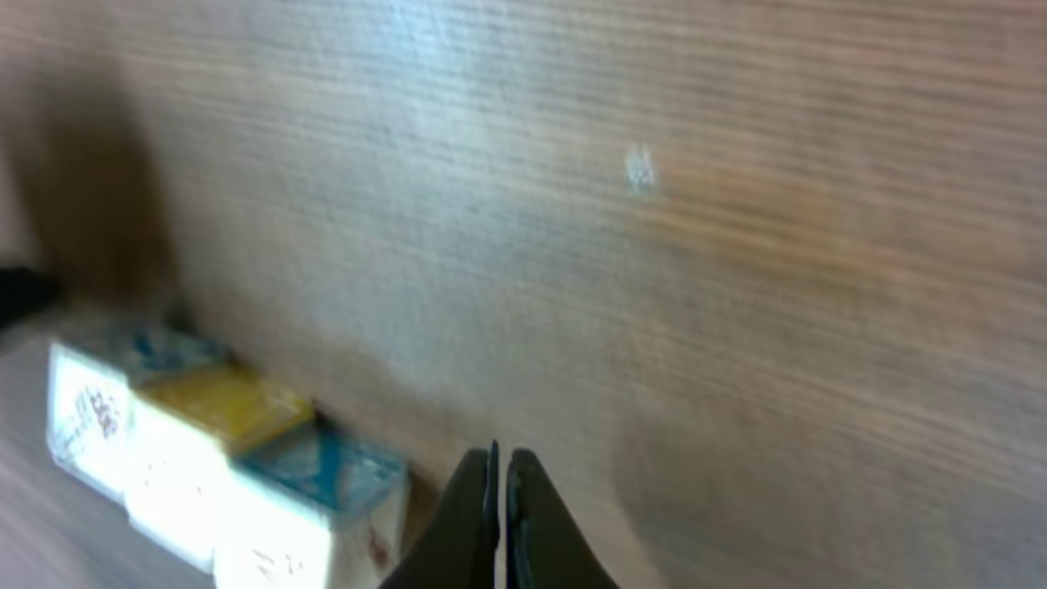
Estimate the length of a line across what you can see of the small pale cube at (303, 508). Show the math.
Actual size ≈ 3.7 cm
Edge pixels: (228, 508), (404, 508)
Size in the image = 404 − 228 = 176 px
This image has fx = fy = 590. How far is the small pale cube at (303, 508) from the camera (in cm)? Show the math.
Distance = focal length × actual size ÷ size in the image = 590 × 3.7 ÷ 176 = 12.4 cm
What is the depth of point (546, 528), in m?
0.066
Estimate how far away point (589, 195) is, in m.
0.116
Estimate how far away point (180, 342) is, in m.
0.158
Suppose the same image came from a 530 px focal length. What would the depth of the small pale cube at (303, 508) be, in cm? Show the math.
Distance = focal length × actual size ÷ size in the image = 530 × 3.7 ÷ 176 = 11.1 cm
